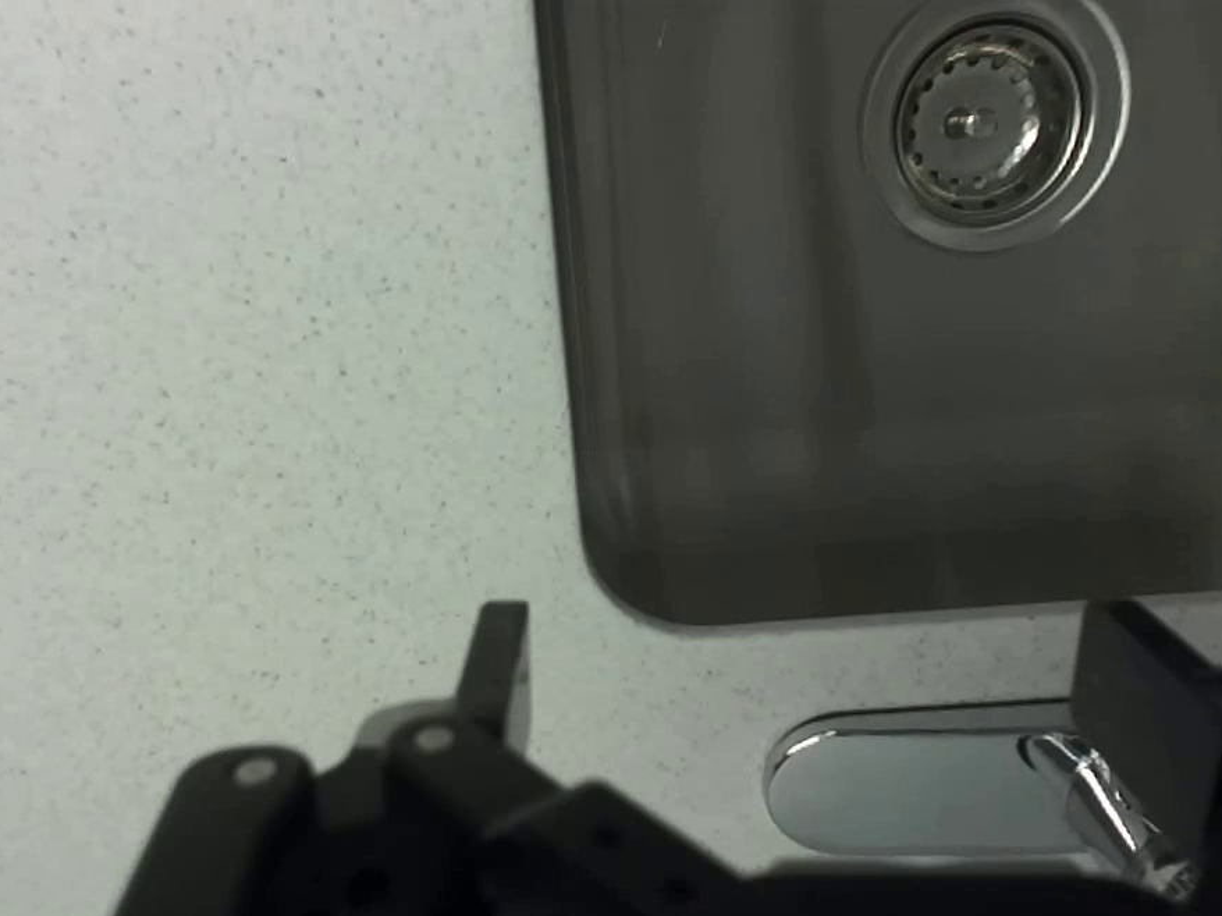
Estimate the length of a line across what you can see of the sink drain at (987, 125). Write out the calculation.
True size ~ 11.6 cm
Edge pixels: (863, 125), (1125, 125)
Apparent size = 1125 - 863 = 262 px
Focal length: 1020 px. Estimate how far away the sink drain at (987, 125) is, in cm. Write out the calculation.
Distance from the camera = focal length * true size / apparent size = 1020 * 11.6 / 262 = 45.2 cm
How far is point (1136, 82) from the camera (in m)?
0.447
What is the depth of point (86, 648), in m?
0.374
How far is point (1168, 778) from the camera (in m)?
0.134
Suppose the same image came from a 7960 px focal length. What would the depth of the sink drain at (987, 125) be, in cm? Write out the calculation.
Distance from the camera = focal length * true size / apparent size = 7960 * 11.6 / 262 = 352.4 cm
